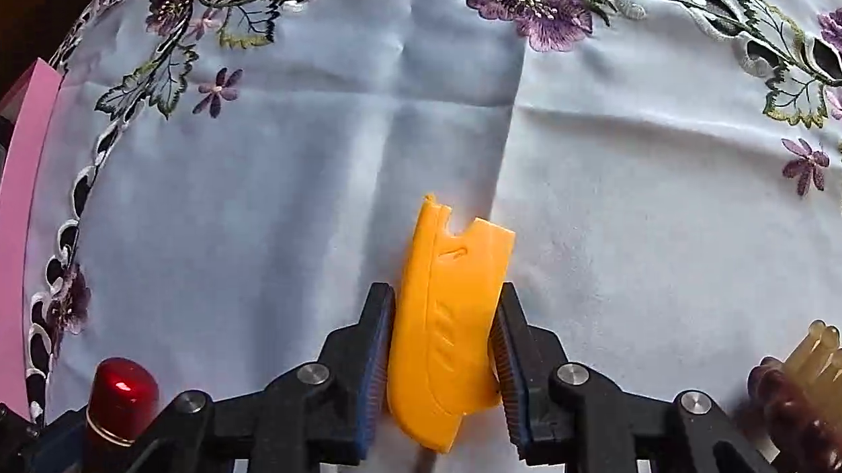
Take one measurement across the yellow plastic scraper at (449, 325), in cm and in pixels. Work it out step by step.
True size ~ 2.4 cm
Edges: (395, 320), (490, 329)
Size in pixels = sqrt((490 - 395)**2 + (329 - 320)**2) = 95 px
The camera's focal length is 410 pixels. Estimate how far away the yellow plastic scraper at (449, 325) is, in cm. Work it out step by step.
Distance = focal length * true size / size in pixels = 410 * 2.4 / 95 = 10.4 cm
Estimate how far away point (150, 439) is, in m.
0.051
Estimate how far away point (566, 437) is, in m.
0.065
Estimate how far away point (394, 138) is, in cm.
15.2
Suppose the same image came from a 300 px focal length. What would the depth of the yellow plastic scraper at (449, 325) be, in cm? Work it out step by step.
Distance = focal length * true size / size in pixels = 300 * 2.4 / 95 = 7.6 cm
